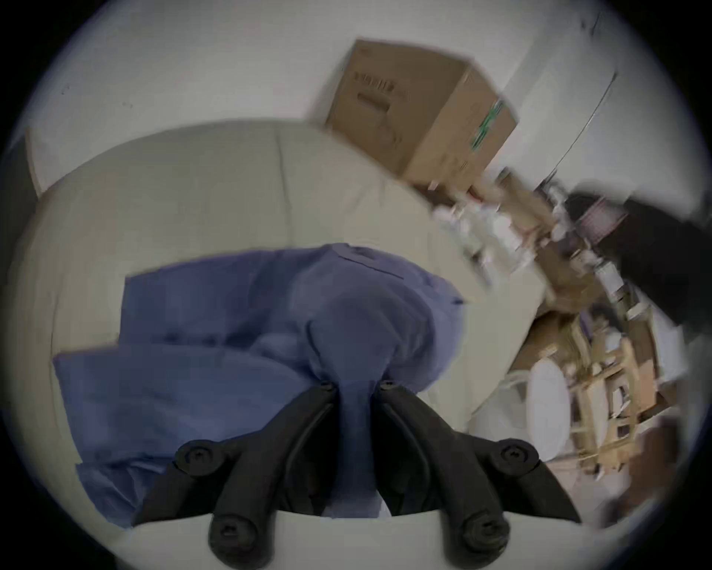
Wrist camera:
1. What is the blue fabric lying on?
A pale greenish-beige surface
2. If you measured straight from the spot at pixel (475,407) to the spot @ (215,338) with a ruler, what would you get?
36.0 cm
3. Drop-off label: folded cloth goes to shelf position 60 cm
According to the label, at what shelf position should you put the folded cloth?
The folded cloth should go to the 60 cm shelf position.
4. Where along the depth axis is the spot @ (215,338), counting from the camera?
19.0 cm
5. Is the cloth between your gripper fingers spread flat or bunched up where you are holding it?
Bunched up
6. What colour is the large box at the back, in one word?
Brown
7. depth of the spot @ (215,193)
31.6 cm
8. How far from the camera would you say the spot at pixel (365,218) is?
40.8 cm
